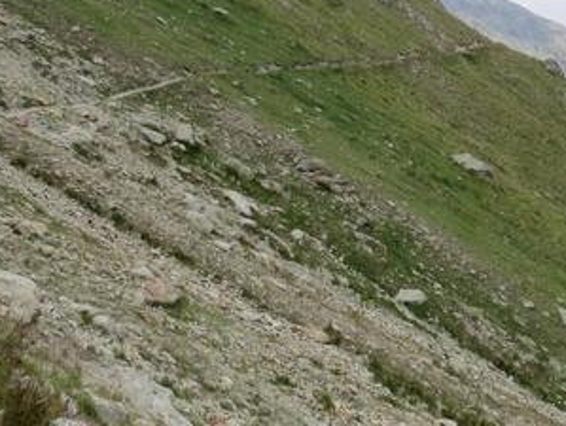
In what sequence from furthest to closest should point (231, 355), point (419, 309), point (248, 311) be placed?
point (419, 309) > point (248, 311) > point (231, 355)

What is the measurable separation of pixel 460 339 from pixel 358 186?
1111 cm

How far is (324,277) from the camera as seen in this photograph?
1385 inches

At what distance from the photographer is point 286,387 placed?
22253 millimetres

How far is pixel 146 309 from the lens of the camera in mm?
21653

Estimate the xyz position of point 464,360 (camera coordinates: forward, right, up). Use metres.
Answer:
(35.50, 8.33, -6.66)

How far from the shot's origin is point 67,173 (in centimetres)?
2927

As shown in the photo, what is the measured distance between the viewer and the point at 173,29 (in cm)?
5541

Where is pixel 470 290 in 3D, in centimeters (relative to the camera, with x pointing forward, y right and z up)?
(4192, 1027, -413)

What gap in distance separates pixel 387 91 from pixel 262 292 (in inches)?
1840

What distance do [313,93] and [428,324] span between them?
26.7m

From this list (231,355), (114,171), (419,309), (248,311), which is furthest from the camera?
(419,309)

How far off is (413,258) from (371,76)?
3624cm

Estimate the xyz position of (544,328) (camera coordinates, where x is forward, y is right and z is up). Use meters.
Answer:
(42.62, 14.43, -6.24)

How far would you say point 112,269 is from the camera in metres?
23.2

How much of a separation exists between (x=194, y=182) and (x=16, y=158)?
973 centimetres

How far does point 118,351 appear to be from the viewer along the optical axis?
17.9m

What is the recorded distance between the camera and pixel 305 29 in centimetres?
7491

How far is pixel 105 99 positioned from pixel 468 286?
22.5 meters

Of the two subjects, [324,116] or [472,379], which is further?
[324,116]

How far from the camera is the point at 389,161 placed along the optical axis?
53533 mm

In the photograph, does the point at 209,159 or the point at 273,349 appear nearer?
the point at 273,349
